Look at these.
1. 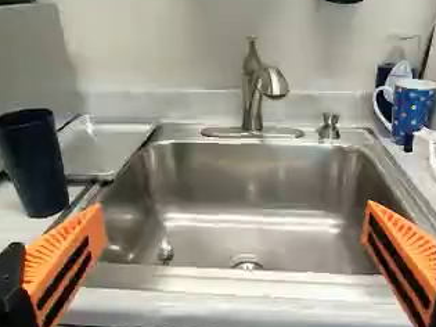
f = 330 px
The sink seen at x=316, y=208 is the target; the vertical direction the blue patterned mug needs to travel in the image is down.
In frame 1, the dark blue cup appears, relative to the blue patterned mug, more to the left.
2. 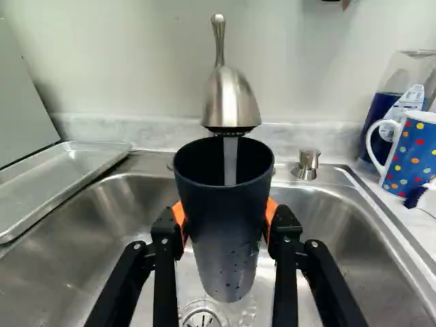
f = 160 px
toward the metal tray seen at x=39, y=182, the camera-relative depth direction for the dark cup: farther
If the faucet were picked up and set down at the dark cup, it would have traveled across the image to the left.
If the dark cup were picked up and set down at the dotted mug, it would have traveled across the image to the right.
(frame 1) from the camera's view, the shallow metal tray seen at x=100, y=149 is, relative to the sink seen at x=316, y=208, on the left.
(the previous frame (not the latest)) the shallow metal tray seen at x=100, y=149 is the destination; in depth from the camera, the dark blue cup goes farther
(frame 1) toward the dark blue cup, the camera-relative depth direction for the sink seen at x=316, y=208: closer
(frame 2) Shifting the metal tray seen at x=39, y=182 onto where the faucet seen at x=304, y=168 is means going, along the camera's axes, 58.4 centimetres right, 3.0 centimetres up and 0.1 centimetres forward.
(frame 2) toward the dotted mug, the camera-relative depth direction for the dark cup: farther
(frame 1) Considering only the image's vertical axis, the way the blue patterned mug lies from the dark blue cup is up.
